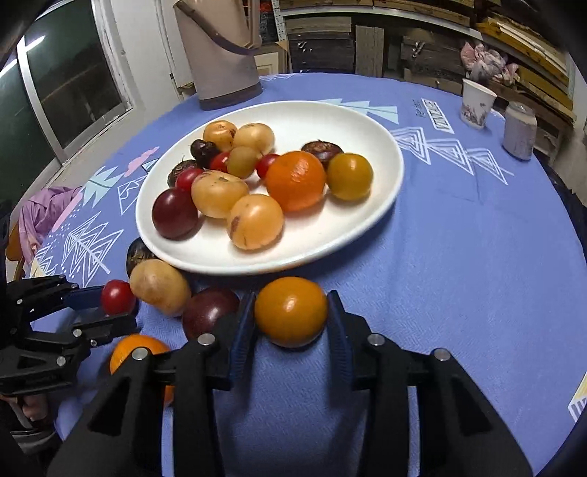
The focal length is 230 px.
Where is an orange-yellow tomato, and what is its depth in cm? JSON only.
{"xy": [291, 312], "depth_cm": 10.1}
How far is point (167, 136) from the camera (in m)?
0.369
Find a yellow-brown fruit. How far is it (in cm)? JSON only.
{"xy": [160, 287], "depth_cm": 11.4}
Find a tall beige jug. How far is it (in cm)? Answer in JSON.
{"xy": [223, 54], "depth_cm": 32.4}
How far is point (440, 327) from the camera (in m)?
0.112
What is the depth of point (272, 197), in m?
0.161
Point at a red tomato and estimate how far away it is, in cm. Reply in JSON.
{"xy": [117, 297], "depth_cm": 12.7}
